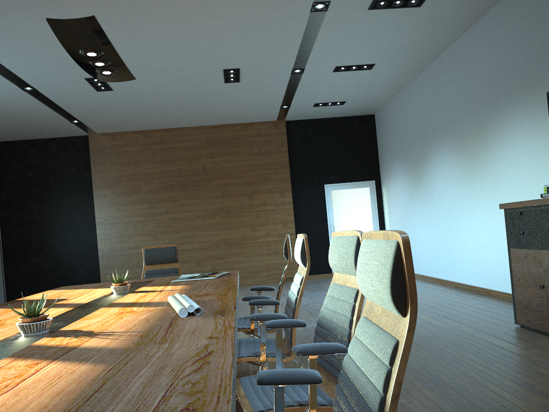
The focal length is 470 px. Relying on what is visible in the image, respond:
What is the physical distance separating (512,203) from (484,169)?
6.80 ft

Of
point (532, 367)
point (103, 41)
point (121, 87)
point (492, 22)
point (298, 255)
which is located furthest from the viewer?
point (121, 87)

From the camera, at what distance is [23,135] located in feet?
33.6

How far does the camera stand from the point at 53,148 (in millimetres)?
10621

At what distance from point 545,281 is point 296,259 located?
8.23ft

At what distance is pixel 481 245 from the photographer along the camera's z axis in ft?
22.1

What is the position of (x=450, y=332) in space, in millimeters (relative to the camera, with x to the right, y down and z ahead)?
(1749, 1041, 4717)

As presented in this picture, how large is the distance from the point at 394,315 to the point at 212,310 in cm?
126

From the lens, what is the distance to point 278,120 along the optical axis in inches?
429

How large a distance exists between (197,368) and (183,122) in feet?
31.3

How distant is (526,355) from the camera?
376cm

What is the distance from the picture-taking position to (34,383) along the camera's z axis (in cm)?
128

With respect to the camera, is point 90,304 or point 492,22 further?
point 492,22

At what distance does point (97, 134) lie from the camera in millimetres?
10600

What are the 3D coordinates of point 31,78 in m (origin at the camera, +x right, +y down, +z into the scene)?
(-3.55, -2.19, 6.93)

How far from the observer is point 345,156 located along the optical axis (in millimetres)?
11091

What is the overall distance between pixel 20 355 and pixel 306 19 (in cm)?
529

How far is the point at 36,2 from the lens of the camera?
4.87m

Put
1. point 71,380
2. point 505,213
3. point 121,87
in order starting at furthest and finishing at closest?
point 121,87 > point 505,213 > point 71,380

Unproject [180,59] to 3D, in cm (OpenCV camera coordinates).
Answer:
(-133, -239, 674)

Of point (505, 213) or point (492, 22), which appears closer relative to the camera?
point (505, 213)

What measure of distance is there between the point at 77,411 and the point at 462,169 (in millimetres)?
7018

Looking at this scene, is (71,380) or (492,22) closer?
(71,380)
